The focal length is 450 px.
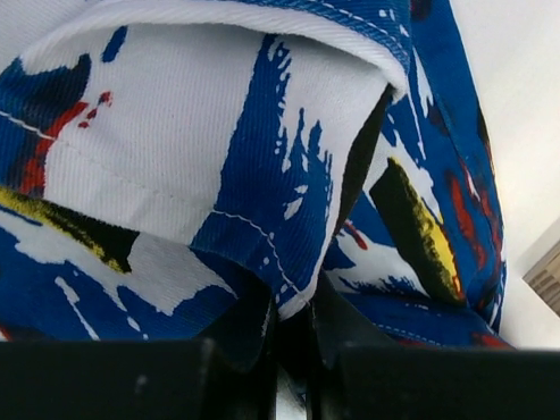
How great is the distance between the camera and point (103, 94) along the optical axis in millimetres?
134

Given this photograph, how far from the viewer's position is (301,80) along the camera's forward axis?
12.1 centimetres

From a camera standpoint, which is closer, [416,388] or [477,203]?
[416,388]

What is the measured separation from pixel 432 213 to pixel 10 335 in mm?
196

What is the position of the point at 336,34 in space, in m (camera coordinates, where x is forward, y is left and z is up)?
(0.114, -0.015, 0.045)

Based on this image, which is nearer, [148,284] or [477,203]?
[148,284]

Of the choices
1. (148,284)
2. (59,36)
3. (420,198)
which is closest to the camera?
(59,36)

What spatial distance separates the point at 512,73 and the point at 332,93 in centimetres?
13.5

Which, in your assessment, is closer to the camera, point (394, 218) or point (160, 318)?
point (160, 318)

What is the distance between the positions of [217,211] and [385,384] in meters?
0.114

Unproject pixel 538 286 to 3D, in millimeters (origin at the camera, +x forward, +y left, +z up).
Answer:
(300, -180, -53)

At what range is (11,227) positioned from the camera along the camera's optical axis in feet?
0.560

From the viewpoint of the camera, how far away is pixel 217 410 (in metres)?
0.043

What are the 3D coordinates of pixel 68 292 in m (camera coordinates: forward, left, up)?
(0.181, 0.084, -0.033)

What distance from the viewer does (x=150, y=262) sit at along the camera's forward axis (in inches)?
6.77

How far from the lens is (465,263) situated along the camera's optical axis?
0.243 m

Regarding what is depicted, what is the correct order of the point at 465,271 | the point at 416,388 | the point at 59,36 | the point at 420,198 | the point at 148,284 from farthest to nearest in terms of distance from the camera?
the point at 465,271 > the point at 420,198 > the point at 148,284 > the point at 59,36 > the point at 416,388

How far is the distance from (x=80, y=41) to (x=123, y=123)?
0.083 feet

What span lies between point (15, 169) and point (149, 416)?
13.7cm

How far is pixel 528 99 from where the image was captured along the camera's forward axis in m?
0.220

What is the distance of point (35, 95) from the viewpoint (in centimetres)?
13.5

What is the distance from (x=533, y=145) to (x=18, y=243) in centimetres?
25.4

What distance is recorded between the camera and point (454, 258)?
23.9cm
